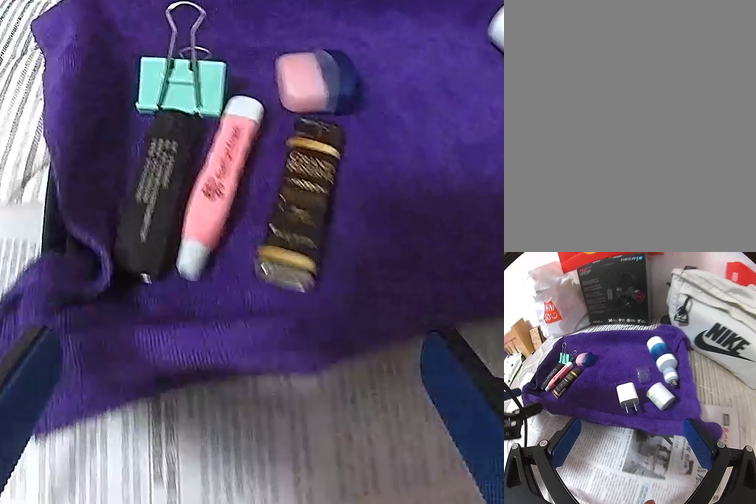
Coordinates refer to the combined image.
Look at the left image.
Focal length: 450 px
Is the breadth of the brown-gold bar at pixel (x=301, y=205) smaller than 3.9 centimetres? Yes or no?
Yes
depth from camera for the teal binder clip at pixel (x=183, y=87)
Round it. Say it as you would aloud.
Twenty-one centimetres
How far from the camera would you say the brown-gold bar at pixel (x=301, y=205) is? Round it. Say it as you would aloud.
Eighteen centimetres
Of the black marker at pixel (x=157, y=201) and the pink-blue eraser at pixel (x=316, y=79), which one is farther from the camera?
The pink-blue eraser
